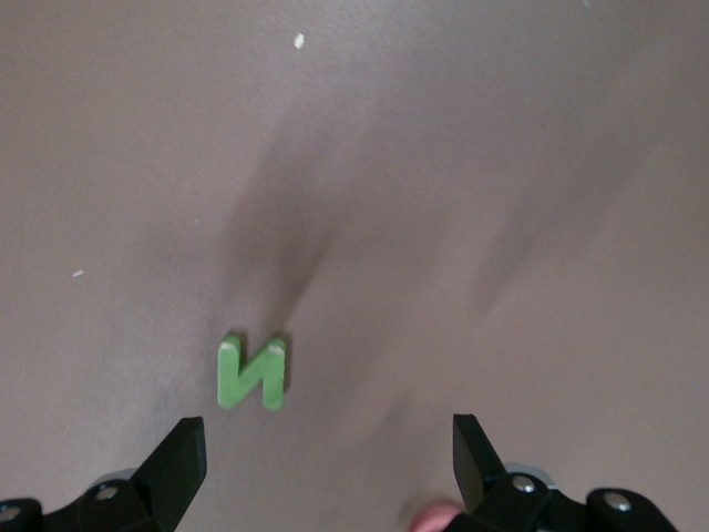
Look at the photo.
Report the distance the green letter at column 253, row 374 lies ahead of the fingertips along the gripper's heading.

roughly 34 mm

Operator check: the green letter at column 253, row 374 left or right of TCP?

left

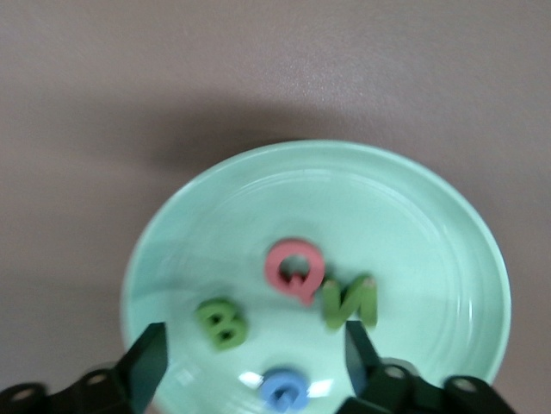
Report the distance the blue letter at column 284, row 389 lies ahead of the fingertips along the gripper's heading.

roughly 33 mm

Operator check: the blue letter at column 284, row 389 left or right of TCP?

right

